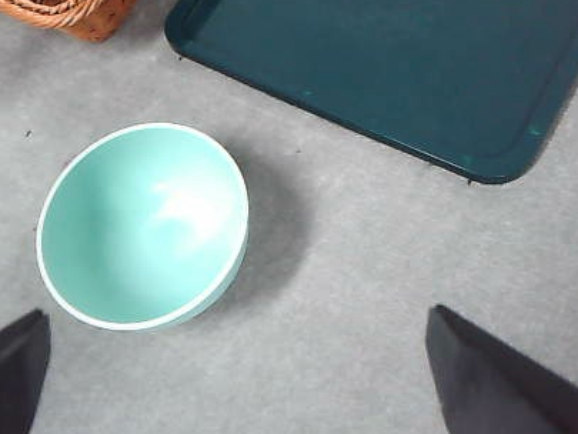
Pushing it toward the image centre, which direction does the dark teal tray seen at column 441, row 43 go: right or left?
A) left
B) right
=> A) left
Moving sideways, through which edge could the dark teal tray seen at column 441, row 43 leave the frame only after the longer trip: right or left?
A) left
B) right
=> A) left
